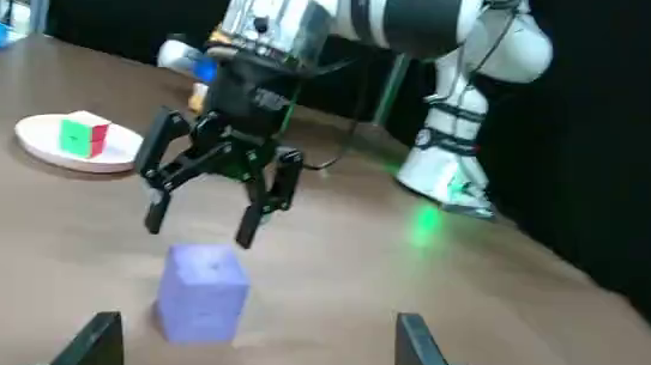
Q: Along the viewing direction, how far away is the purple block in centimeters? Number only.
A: 38.2
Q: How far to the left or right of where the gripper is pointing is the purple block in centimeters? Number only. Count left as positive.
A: +6.2
